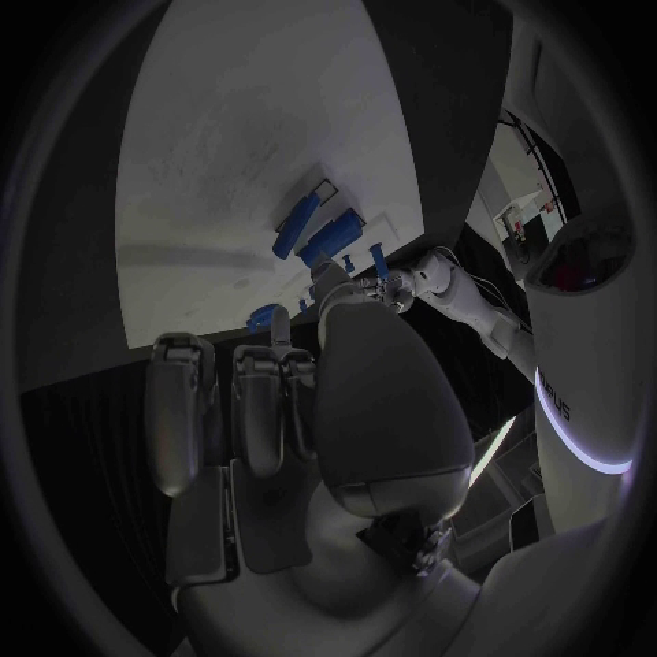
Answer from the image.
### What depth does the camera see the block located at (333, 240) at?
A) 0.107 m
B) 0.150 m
B

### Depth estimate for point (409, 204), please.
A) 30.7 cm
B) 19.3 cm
B

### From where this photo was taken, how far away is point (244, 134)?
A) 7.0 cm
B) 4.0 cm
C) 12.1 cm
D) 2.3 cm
A

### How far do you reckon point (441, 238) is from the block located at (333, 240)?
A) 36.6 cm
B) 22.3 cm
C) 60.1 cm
A

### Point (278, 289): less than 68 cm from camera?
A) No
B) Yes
B

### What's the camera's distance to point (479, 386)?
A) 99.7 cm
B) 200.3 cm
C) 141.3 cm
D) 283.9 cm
A

